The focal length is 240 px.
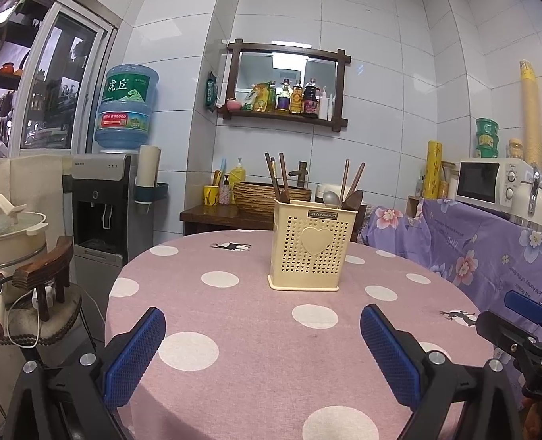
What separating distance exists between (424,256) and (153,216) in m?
1.341

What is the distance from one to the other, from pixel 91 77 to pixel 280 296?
1.301 meters

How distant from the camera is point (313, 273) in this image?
42.6 centimetres

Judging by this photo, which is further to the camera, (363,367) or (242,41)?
(242,41)

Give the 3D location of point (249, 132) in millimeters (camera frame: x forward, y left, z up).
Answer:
(1417, 129, 534)

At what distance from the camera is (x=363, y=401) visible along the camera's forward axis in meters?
0.181

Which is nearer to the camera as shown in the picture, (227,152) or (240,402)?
(240,402)

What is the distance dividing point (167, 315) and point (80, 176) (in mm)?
884

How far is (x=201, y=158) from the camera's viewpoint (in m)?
1.250

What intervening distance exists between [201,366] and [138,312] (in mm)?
137

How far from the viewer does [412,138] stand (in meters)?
1.370

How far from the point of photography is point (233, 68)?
131.8cm

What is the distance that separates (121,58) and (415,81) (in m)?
1.861

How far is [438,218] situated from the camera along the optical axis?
1075 millimetres

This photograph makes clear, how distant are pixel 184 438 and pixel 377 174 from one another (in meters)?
1.576

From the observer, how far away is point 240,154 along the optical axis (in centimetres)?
144.1

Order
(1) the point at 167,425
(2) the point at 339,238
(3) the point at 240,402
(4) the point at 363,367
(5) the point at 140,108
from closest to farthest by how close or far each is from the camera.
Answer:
1. (1) the point at 167,425
2. (3) the point at 240,402
3. (4) the point at 363,367
4. (2) the point at 339,238
5. (5) the point at 140,108

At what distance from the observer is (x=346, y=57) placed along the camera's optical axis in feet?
4.118

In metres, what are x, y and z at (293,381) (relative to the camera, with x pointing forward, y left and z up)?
(0.211, -0.025, -0.166)

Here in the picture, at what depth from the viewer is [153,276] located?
15.96 inches

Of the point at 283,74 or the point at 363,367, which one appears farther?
the point at 283,74

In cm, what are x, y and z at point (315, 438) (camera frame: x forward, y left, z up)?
(13.9, -4.0, -18.1)

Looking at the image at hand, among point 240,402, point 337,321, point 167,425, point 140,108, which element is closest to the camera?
point 167,425
